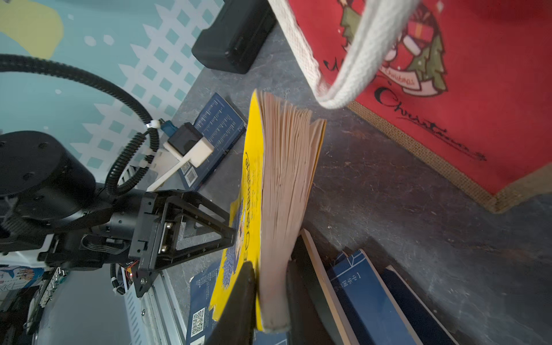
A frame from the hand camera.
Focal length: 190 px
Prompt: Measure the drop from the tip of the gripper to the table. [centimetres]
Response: 15.2

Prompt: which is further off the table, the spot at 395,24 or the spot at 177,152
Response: spot at 395,24

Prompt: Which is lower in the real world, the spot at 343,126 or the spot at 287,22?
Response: spot at 343,126

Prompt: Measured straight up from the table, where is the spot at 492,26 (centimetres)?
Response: 14.1

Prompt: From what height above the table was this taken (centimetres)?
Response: 24.3

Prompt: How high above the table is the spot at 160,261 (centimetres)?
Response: 12.8

